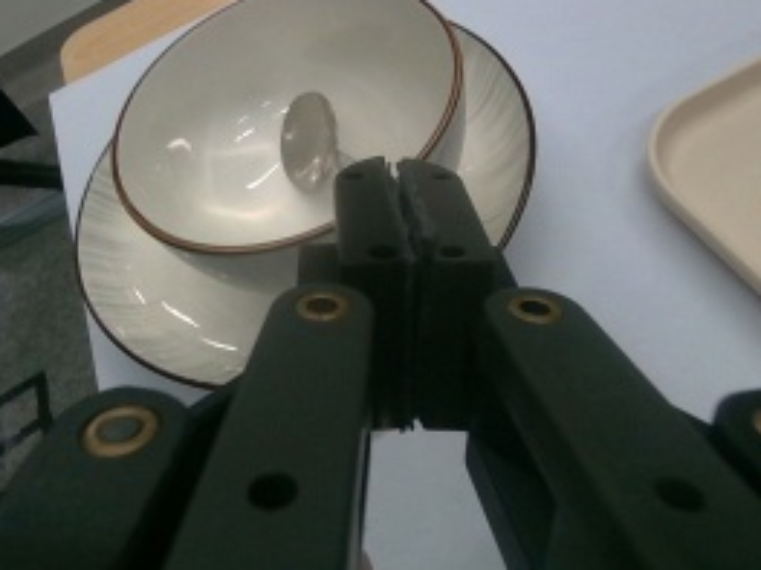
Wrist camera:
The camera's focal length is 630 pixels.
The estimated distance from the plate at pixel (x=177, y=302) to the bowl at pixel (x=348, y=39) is five inches.
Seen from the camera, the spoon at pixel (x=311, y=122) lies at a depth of nine inches.
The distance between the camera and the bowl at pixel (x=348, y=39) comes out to nine inches.
